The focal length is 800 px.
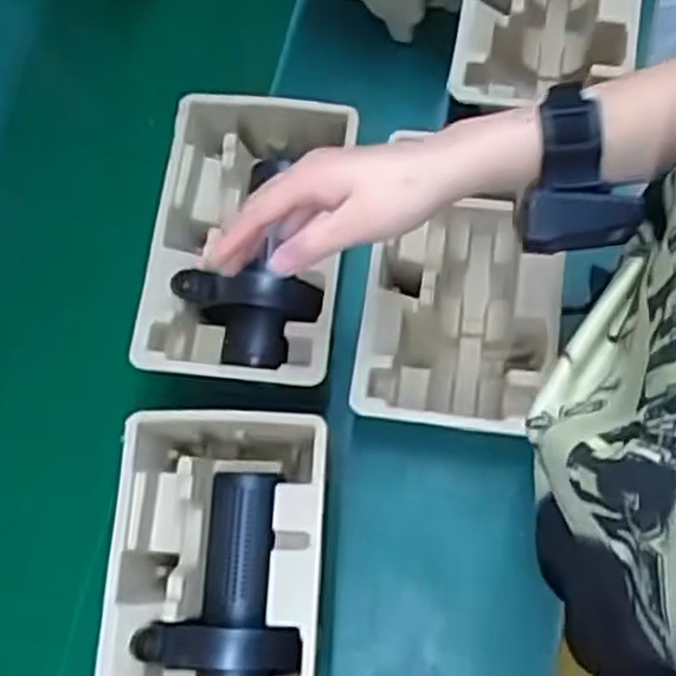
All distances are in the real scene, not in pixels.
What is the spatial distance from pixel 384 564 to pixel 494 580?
87 millimetres

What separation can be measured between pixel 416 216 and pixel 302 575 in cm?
25.8

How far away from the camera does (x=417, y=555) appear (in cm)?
64.1

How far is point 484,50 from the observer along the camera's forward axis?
0.630 meters

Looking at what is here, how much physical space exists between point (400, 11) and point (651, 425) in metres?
0.523

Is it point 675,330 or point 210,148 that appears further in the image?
point 210,148

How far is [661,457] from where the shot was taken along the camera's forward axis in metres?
0.286

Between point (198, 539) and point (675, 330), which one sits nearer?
point (675, 330)

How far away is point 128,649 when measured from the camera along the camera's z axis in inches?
22.11

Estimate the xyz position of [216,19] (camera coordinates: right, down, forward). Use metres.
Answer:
(-0.187, -0.502, 1.268)

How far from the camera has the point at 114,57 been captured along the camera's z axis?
1.358 meters

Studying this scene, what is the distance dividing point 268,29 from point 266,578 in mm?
992

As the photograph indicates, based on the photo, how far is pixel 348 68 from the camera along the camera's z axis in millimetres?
758

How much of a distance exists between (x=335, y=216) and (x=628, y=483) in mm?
226

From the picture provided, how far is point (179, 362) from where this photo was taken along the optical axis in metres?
0.597

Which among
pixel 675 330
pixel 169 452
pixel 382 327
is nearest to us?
pixel 675 330

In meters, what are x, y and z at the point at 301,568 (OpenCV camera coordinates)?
(-0.022, 0.155, 0.553)

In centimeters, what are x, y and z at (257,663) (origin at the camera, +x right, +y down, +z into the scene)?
(-5.0, 21.4, 54.7)

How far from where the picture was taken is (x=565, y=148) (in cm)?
43.3

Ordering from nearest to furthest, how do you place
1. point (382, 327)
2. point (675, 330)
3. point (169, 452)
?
1. point (675, 330)
2. point (382, 327)
3. point (169, 452)

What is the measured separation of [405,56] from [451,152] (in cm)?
34.8

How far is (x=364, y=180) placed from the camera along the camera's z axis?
0.444 metres

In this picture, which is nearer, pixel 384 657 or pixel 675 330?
pixel 675 330
